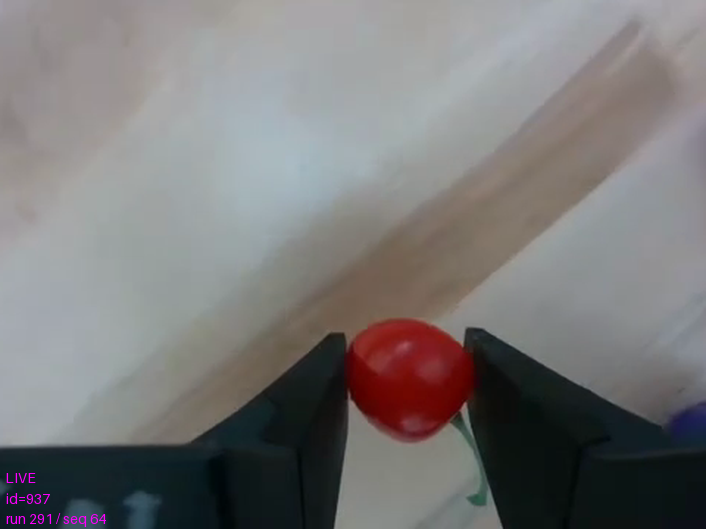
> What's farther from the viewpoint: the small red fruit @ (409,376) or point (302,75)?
Looks like point (302,75).
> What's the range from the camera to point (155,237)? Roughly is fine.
It's roughly 13 centimetres from the lens.
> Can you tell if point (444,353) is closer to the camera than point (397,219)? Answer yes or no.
yes
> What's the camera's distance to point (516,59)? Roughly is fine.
I'd say 13 centimetres.
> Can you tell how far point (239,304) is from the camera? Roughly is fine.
About 13 centimetres from the camera.
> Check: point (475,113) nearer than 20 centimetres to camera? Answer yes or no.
yes
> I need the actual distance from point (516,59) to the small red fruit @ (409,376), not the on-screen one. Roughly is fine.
Looks like 9 centimetres.
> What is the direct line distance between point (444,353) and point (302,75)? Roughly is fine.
It comes to 8 centimetres.
